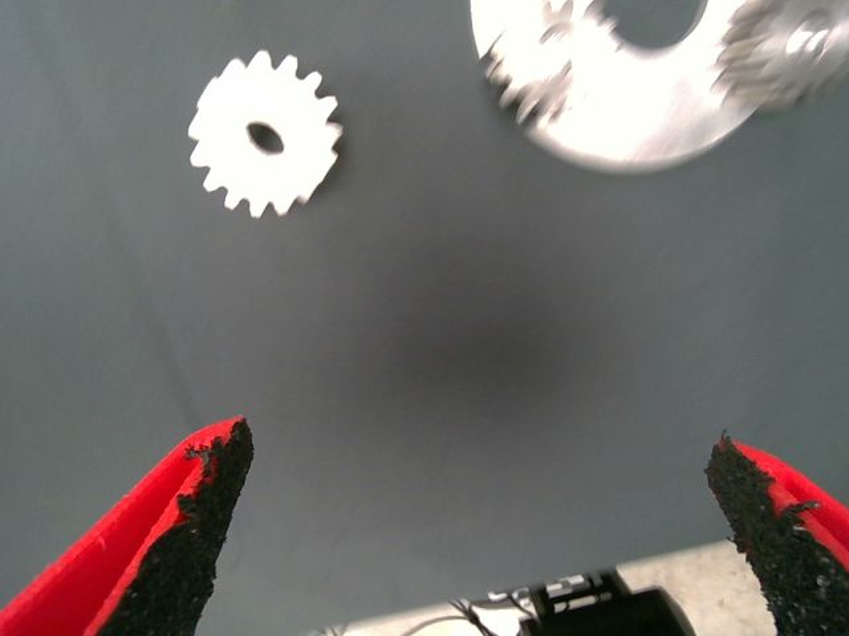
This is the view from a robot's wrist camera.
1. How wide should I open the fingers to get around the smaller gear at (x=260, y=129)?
50 mm
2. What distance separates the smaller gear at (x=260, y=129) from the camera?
194 mm
